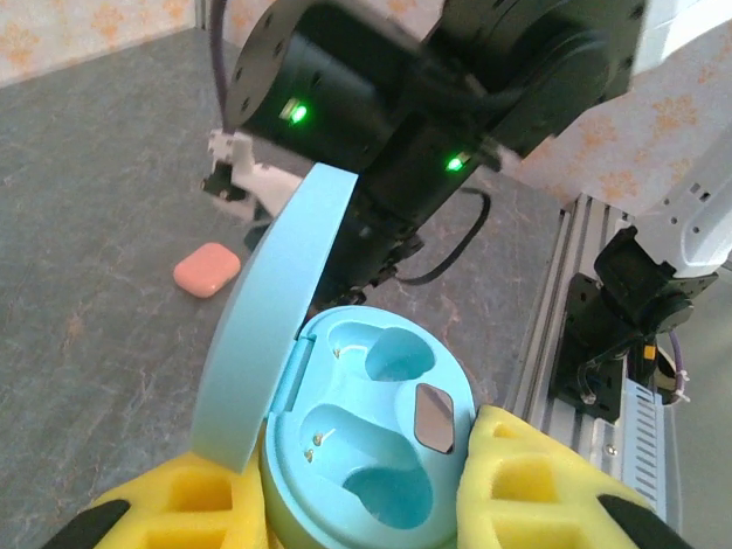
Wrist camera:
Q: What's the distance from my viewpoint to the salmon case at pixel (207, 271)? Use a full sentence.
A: The scene depth at the salmon case at pixel (207, 271) is 430 millimeters.
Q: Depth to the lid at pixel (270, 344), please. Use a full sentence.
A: Relative to the camera, the lid at pixel (270, 344) sits at a depth of 59 millimeters.
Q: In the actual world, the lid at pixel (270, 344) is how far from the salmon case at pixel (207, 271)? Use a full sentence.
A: Taking depth into account, the lid at pixel (270, 344) and the salmon case at pixel (207, 271) are 395 millimeters apart.
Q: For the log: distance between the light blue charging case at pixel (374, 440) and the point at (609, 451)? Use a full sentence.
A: The estimated distance from the point at (609, 451) to the light blue charging case at pixel (374, 440) is 437 millimeters.
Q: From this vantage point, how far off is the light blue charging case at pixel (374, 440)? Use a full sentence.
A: The camera sees the light blue charging case at pixel (374, 440) at a depth of 82 millimeters.
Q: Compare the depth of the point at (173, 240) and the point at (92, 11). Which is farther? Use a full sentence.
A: As for the point at (173, 240) and the point at (92, 11), the farther away is the point at (92, 11).
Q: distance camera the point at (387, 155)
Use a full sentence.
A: The distance between the lens and the point at (387, 155) is 226 millimeters.
